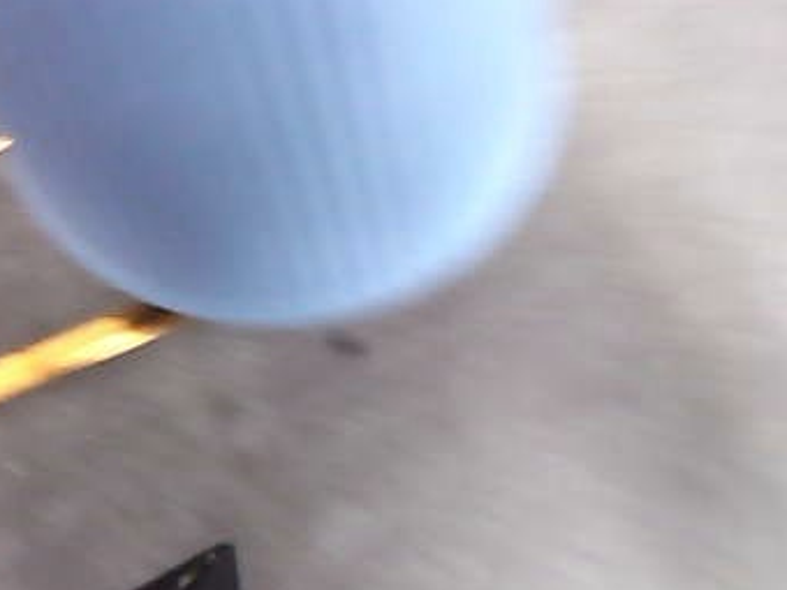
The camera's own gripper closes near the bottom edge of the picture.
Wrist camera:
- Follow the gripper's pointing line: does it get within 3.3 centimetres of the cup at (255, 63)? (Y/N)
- N
